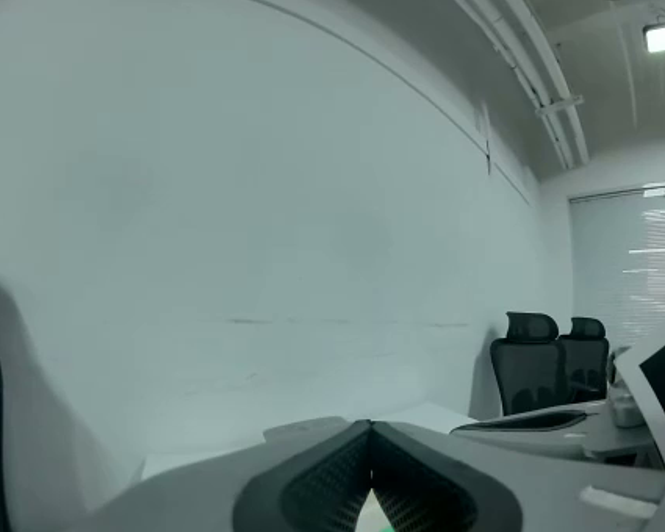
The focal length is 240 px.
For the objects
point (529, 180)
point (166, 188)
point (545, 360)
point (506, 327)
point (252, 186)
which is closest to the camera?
point (166, 188)

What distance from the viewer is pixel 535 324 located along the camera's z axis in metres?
1.011

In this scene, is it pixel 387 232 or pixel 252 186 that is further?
pixel 387 232

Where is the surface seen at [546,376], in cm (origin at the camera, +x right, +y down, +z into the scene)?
(120.4, 58.9, 90.1)

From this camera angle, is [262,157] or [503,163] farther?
[503,163]

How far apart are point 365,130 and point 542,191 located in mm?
2586

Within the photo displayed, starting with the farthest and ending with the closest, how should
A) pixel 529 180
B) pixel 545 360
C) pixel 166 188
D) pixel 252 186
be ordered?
1. pixel 529 180
2. pixel 545 360
3. pixel 252 186
4. pixel 166 188

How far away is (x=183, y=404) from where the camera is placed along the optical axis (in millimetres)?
446

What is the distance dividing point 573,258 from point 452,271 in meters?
2.014

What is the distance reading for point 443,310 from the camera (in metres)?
0.915

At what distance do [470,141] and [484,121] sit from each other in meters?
0.451

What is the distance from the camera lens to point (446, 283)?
0.946m

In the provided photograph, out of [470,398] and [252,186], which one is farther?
[470,398]

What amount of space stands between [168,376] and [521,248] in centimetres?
217.1

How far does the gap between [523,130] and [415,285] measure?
2830 mm

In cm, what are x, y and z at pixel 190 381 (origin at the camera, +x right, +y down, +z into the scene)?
(-33.1, 24.4, 46.5)

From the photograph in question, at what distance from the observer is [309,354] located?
60.9 centimetres

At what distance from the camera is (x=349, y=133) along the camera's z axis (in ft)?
2.545

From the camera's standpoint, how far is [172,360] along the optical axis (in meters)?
0.458

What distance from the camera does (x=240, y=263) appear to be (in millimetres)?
566

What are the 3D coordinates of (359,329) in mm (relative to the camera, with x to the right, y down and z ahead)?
(79, 192, 696)

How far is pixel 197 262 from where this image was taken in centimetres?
51.9

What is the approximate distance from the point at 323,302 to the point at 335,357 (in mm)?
164
